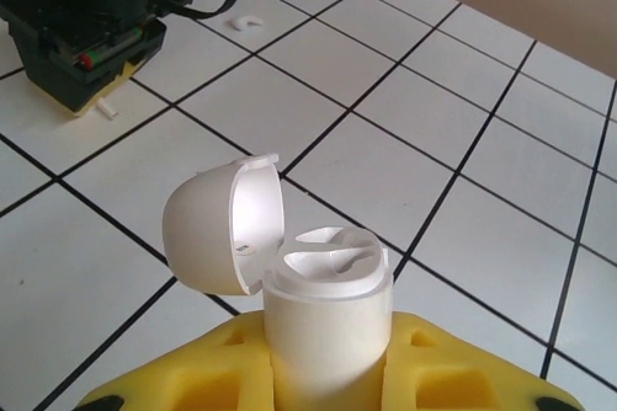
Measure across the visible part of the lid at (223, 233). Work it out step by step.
Actual size ≈ 2.3 cm
Opposite edges: (217, 167), (230, 295)
Size in the image = √((230 − 217)² + (295 − 167)²) = 129 px
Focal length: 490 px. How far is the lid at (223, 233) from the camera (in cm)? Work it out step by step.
Distance = focal length × actual size ÷ size in the image = 490 × 2.3 ÷ 129 = 8.7 cm
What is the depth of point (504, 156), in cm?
40.9
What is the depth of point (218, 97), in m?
0.378
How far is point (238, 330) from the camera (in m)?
0.083
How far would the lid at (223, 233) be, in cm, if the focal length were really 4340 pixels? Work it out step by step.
Distance = focal length × actual size ÷ size in the image = 4340 × 2.3 ÷ 129 = 77.4 cm
